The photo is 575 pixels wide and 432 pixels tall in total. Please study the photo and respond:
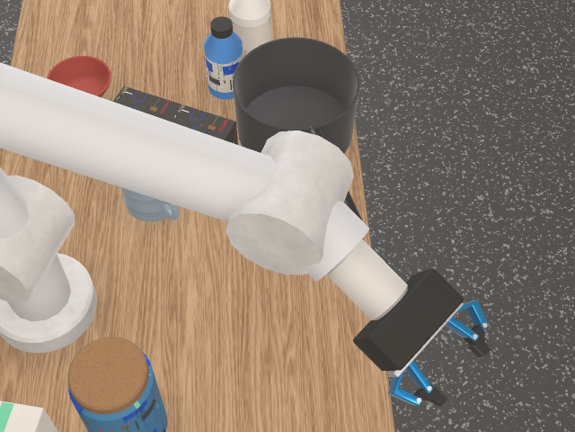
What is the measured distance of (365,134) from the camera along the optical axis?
2.410m

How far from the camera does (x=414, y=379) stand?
78.7cm

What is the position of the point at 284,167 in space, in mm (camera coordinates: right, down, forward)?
(-3, -44, 764)

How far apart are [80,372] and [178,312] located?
8.65 inches

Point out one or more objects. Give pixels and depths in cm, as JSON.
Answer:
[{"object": "bowl", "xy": [83, 74], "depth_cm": 124.2}, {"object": "bottle", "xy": [222, 57], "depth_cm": 115.3}]

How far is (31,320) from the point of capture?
0.975 meters

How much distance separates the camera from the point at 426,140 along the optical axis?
7.866ft

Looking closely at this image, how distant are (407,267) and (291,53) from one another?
1082 millimetres

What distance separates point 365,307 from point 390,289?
0.030 meters

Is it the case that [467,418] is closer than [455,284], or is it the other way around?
[467,418]

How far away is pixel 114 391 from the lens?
80.6 cm

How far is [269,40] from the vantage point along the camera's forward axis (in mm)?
1239

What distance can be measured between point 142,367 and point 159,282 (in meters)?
0.238

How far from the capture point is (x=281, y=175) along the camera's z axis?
75.8 centimetres

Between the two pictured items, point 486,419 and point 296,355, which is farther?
point 486,419

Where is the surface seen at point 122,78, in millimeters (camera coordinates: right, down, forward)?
(-247, -205, 1247)

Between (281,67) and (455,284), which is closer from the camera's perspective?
(281,67)

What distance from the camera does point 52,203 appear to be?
88.7cm
